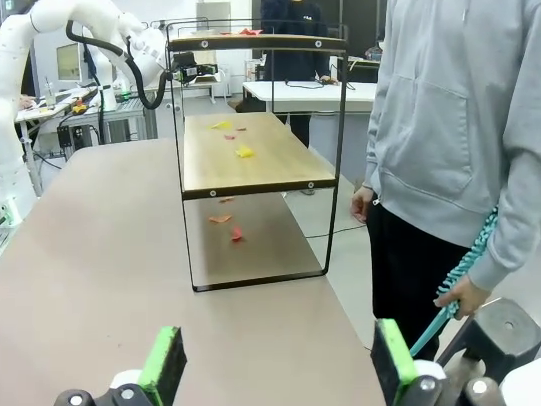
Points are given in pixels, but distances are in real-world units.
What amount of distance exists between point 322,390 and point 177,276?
28.9 centimetres

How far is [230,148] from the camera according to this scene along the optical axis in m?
0.59

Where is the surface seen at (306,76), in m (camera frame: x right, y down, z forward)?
(0.255, -0.884, 2.418)

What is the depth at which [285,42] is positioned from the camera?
383mm

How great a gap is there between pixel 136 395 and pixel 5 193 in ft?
3.62

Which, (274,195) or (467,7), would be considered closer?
(467,7)

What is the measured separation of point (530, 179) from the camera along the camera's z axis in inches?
18.40

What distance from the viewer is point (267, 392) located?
1.191 feet

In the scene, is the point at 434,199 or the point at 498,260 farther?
the point at 434,199

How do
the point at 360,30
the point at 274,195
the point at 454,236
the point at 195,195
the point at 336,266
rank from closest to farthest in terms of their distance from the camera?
the point at 195,195
the point at 454,236
the point at 274,195
the point at 336,266
the point at 360,30

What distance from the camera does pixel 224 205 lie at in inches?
29.75

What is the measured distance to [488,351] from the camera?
93.7 cm

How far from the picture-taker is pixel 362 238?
2193 mm

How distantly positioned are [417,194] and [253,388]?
18.67 inches

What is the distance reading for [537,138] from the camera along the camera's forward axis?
43.9cm

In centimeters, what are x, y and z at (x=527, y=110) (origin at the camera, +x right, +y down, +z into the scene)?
(39.5, -14.7, 44.4)

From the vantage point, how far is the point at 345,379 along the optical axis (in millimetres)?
377

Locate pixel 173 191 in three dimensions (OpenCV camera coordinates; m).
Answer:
(-0.225, -0.028, 0.818)

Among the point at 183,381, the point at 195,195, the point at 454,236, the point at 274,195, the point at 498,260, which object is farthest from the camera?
the point at 274,195

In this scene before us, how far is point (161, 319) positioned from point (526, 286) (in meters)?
2.10

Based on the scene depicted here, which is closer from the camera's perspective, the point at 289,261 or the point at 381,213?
the point at 289,261

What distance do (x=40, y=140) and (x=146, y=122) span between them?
0.86 meters

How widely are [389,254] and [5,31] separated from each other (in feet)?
3.80
